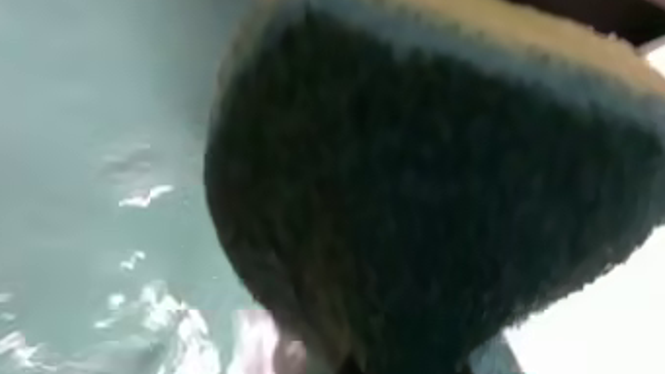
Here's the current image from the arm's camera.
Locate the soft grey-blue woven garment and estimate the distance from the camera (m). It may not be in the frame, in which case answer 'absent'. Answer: absent
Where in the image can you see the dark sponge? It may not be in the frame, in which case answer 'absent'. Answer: (439, 182)
